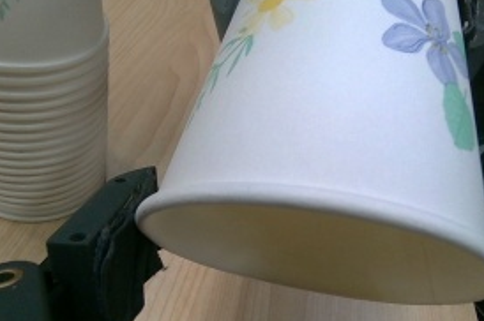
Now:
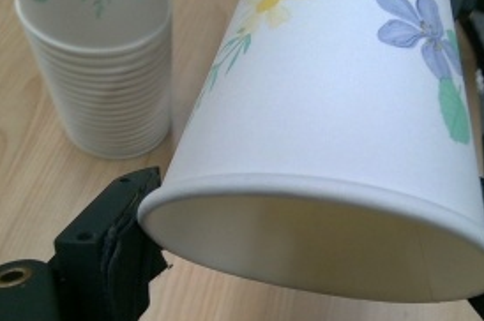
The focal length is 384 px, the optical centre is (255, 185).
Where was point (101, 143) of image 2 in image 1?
[7, 198]
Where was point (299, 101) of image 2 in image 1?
moved
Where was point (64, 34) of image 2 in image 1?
out of view
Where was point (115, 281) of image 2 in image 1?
on the gripper
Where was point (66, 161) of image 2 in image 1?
out of view
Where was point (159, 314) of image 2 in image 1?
out of view
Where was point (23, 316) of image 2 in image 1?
on the gripper
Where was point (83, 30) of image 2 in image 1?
out of view
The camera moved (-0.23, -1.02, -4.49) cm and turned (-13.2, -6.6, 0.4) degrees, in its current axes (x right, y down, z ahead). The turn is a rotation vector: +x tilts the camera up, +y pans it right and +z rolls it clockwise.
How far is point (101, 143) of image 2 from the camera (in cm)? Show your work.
In image 1: (7, 198)
Lens distortion: small
With the camera's turn undone = (7, 198) rotated by (13.2, 6.6, -0.4) degrees = (62, 112)
Disparity in x = 62 − 101 = -39 px
Pixels from centre = 62 − 255 = -193 px
Depth = (focal length × move right − pixels from centre × move ahead) ÷ disparity = (384 × (-0.23) − (-193) × (-4.49)) ÷ (-39) = (-88.32 − 866.57) ÷ (-39) = -954.89 ÷ (-39) = 24.5 cm
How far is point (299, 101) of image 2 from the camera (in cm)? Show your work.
In image 1: it moved, so can't triangulate
Depth by eye ≈ 5.5 cm
